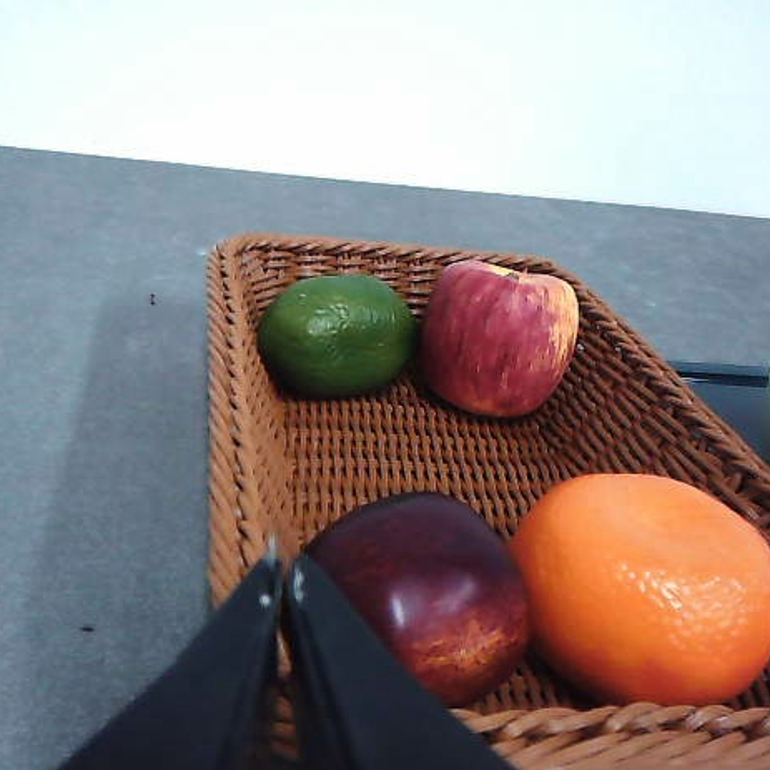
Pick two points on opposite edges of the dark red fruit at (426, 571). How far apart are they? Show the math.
True size ≈ 5.8 cm
Edges: (368, 504), (511, 671)
Apparent size = √((511 − 368)² + (671 − 504)²) = 220 px
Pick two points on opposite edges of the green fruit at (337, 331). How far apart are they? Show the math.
True size ≈ 5.8 cm
Edges: (337, 275), (337, 398)
Apparent size = 398 − 275 = 123 px
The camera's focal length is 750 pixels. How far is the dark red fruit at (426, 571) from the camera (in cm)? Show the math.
Depth = focal length × true size ÷ apparent size = 750 × 5.8 ÷ 220 = 19.8 cm
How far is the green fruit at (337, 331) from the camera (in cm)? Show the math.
Depth = focal length × true size ÷ apparent size = 750 × 5.8 ÷ 123 = 35.4 cm
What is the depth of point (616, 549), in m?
0.218
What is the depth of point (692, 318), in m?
0.546
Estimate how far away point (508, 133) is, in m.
0.717
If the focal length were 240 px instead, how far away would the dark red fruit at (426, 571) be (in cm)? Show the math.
Depth = focal length × true size ÷ apparent size = 240 × 5.8 ÷ 220 = 6.3 cm
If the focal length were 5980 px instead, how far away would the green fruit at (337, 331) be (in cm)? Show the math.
Depth = focal length × true size ÷ apparent size = 5980 × 5.8 ÷ 123 = 282.0 cm
